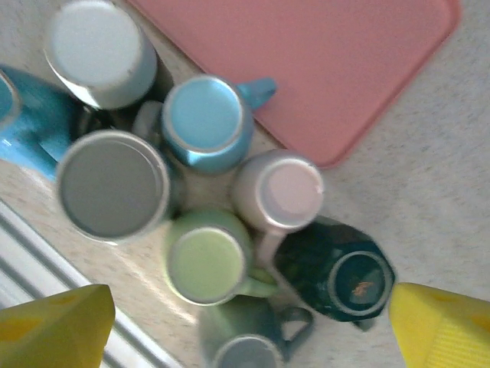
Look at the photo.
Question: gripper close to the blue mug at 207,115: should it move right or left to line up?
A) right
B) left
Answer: B)

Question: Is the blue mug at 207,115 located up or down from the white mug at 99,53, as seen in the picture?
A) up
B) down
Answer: B)

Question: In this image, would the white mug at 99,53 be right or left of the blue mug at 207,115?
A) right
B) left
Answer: B)

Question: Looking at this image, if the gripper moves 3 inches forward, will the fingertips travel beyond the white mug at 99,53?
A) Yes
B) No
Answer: B)

